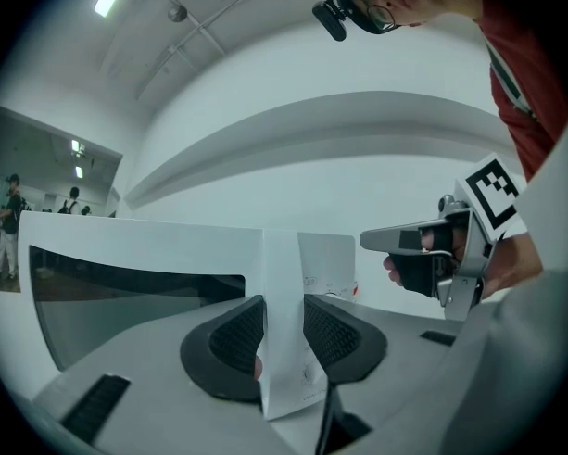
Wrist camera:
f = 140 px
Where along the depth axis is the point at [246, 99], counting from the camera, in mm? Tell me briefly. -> Seen from the camera, the point at [246, 99] lies at a depth of 492 mm.
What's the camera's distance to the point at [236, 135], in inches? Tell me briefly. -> The camera is separated from the point at [236, 135] by 22.1 in.
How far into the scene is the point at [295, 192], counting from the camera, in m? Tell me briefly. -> The z-distance from the camera to the point at [295, 192] is 0.534 m.
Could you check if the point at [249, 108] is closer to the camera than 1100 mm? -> yes
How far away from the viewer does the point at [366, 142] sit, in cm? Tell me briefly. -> The point at [366, 142] has a depth from the camera of 45.4 cm.
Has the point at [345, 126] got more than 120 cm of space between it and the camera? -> no
